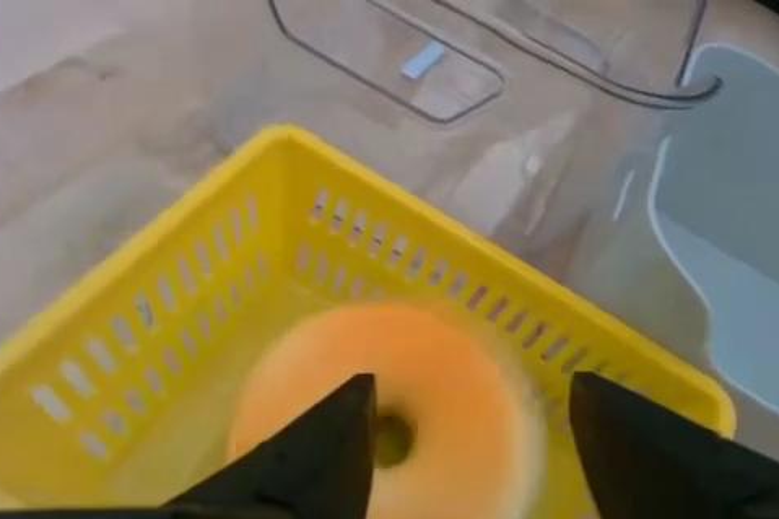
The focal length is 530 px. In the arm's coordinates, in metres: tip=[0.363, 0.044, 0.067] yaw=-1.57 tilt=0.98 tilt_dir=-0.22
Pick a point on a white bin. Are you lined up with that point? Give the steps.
White bin: pixel (760, 246)
Spot straight below the gripper: (426, 436)
Gap right in the picture ≈ 0.179 m
Gap up in the picture ≈ 0.121 m
Picture right, in the arm's axes = (cos(yaw), sin(yaw)) = (cos(-1.57), sin(-1.57)) = (0.001, -1.000)
Picture up, in the arm's axes = (-sin(yaw), cos(yaw)) = (1.000, 0.001)
Move = gap right · picture right + gap up · picture up = 0.179 · (0.001, -1.000) + 0.121 · (1.000, 0.001) = (0.121, -0.179) m
New position = tip + move = (0.363, 0.044) + (0.121, -0.179) = (0.484, -0.135) m
Length of the move = √(0.121² + (-0.179)²) = 0.216 m
Lined up (within 0.02 m)? 0.216 ≥ 0.02, so no
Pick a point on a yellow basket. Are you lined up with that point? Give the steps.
Yellow basket: pixel (83, 420)
Spot straight below the gripper: (426, 436)
Gap right in the picture ≈ -0.082 m
Gap up in the picture ≈ 0.001 m
Picture right, in the arm's axes = (cos(yaw), sin(yaw)) = (cos(-1.57), sin(-1.57)) = (0.001, -1.000)
Picture up, in the arm's axes = (-sin(yaw), cos(yaw)) = (1.000, 0.001)
Move = gap right · picture right + gap up · picture up = -0.082 · (0.001, -1.000) + 0.001 · (1.000, 0.001) = (0.001, 0.082) m
New position = tip + move = (0.363, 0.044) + (0.001, 0.082) = (0.364, 0.126) m
Length of the move = √(0.001² + 0.082²) = 0.082 m
Lined up (within 0.02 m)? 0.082 ≥ 0.02, so no
